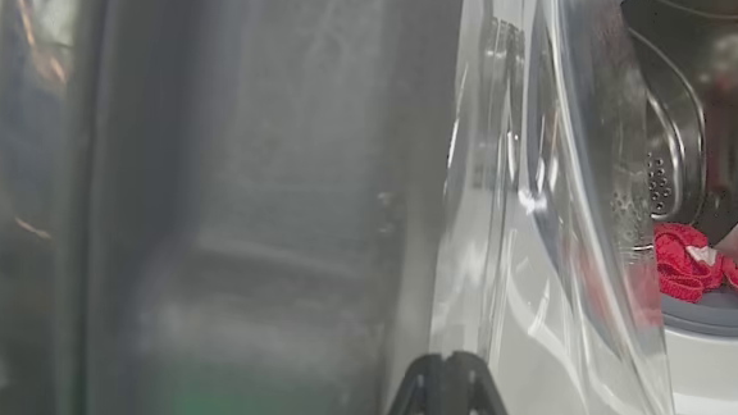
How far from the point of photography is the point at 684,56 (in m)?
0.747

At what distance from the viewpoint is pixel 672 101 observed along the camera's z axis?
30.26 inches

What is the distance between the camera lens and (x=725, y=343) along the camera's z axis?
497 mm

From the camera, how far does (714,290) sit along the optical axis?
20.41 inches

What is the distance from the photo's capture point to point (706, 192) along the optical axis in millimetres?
771

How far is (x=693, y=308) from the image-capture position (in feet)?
1.629
